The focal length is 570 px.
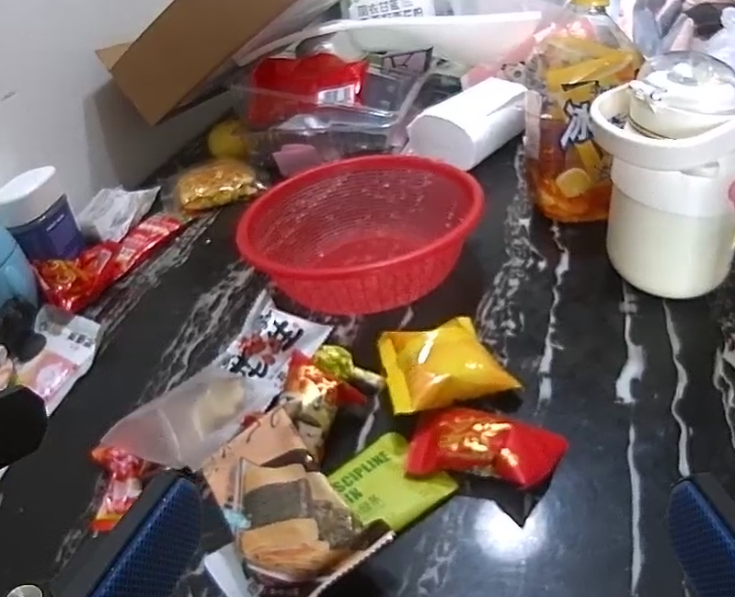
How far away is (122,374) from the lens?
0.393 meters

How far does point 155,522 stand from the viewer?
0.093 m

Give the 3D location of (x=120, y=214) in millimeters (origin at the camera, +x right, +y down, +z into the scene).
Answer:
(-258, -86, 544)

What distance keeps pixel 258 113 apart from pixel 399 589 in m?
0.524

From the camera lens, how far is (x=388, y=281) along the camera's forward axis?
35.4 cm

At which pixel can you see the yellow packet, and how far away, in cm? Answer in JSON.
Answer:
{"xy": [443, 364], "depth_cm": 30.7}

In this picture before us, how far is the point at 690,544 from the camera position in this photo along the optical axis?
90 mm

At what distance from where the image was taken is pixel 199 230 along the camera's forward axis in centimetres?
54.8

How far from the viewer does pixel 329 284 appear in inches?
13.87

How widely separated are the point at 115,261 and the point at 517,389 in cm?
39.0

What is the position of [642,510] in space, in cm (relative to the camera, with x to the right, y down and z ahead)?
(13.5, 10.7, 24.5)

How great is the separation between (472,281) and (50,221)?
398 millimetres

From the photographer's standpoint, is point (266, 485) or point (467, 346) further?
point (467, 346)

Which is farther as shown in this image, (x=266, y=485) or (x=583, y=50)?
(x=583, y=50)

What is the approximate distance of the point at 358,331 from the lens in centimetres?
39.1

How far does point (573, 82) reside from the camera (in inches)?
14.89

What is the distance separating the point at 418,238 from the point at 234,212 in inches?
8.30

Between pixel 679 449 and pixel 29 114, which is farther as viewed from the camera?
pixel 29 114
